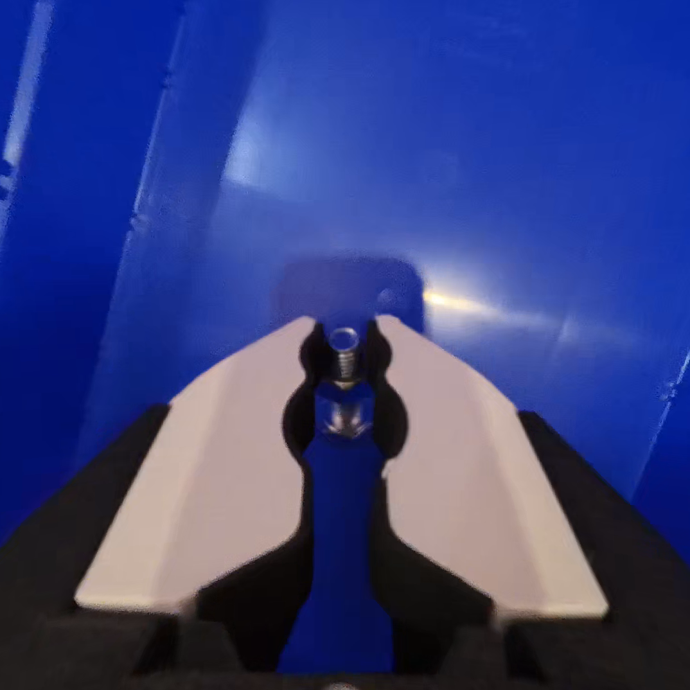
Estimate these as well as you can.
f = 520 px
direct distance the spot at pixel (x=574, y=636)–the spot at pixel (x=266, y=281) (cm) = 13.5
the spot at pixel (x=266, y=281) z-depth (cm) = 17.1
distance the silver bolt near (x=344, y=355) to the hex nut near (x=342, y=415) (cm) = 2.0
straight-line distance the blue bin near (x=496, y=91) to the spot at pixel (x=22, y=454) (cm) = 18.2
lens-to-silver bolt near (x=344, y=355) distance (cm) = 12.6
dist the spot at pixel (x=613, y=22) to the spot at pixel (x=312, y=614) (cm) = 21.0
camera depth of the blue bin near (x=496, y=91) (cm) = 15.8
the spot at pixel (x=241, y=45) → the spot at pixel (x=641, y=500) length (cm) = 18.9
